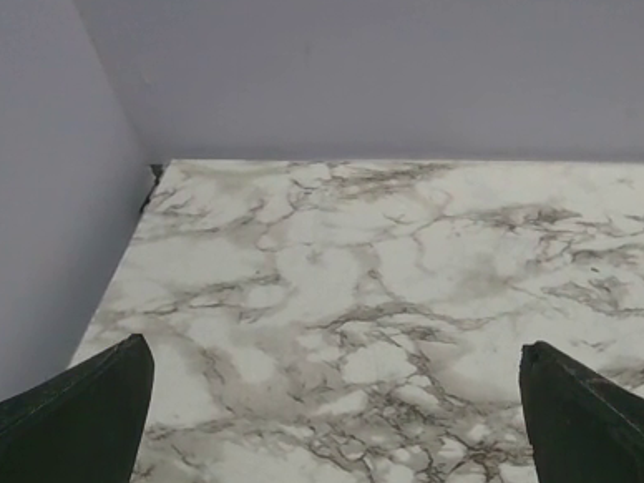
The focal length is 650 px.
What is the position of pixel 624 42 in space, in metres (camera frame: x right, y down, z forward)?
(0.266, -0.175, 0.561)

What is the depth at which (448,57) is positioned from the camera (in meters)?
0.607

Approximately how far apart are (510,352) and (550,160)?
0.244 metres

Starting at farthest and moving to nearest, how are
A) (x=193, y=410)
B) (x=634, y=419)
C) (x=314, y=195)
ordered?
(x=314, y=195)
(x=193, y=410)
(x=634, y=419)

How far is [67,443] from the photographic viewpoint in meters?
0.108

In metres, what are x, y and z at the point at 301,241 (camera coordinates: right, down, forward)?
(-0.019, 0.001, 0.630)

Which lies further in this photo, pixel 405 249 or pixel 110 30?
pixel 110 30

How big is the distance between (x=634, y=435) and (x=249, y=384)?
460 mm

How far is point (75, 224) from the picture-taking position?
2.096 feet

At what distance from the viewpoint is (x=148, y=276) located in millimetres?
628

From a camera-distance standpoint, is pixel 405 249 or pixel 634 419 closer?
pixel 634 419

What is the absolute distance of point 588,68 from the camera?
0.586m

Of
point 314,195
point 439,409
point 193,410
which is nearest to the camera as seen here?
point 439,409

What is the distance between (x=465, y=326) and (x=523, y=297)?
0.191 feet

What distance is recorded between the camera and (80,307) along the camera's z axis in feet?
2.028

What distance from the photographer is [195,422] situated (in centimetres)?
50.9

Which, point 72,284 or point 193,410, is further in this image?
point 72,284

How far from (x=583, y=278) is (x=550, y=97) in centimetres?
18.2

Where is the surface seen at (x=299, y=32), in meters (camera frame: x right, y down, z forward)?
(-0.020, -0.195, 0.620)

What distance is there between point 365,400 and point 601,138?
36.0 cm

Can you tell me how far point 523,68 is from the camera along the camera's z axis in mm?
599

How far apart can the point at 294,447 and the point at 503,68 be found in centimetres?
38.8

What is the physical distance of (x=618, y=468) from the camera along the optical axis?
9.0 cm
